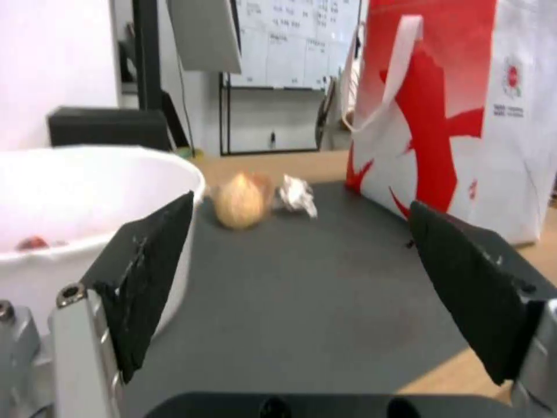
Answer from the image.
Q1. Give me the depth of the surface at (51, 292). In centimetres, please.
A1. 17.3

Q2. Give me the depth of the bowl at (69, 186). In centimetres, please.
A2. 32.7

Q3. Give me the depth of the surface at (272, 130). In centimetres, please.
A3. 324.0

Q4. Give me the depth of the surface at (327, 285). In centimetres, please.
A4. 32.8

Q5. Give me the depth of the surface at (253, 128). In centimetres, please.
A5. 311.3

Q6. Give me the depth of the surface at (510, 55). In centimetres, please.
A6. 34.7

